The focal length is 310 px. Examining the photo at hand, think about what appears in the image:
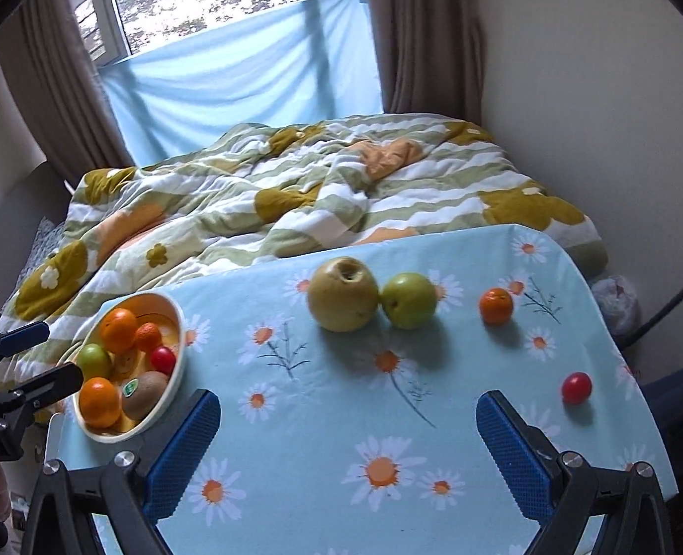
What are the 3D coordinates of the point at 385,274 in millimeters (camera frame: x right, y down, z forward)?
(50, -4, 347)

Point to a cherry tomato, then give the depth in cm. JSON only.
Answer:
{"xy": [576, 388], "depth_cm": 20.1}

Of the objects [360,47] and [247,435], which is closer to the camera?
[247,435]

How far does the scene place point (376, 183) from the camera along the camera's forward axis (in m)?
0.816

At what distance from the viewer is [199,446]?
0.276 ft

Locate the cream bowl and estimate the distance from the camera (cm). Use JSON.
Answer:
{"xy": [174, 316], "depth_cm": 32.3}

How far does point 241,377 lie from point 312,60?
4.666 ft

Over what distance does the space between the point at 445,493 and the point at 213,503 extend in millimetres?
202

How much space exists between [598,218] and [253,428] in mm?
932

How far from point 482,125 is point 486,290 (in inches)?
47.03

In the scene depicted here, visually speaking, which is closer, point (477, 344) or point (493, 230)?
point (477, 344)

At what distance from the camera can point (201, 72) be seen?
3.587ft

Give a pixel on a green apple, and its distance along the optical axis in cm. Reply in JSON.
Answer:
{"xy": [409, 299], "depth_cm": 26.6}

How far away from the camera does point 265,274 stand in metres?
0.374

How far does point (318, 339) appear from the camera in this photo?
30.2 centimetres

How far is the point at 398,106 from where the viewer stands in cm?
122.5

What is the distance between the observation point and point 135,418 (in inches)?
9.08

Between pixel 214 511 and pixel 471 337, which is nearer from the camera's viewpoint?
pixel 214 511

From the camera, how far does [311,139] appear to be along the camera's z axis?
1.005m

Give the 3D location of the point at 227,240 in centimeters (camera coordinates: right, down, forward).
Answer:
(-28.4, -9.5, 72.4)

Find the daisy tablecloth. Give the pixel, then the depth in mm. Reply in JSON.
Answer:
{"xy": [345, 415], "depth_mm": 247}

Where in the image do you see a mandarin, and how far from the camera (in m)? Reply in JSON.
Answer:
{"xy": [495, 306], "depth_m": 0.267}

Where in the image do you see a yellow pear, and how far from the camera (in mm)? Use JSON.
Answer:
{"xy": [342, 294], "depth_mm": 268}
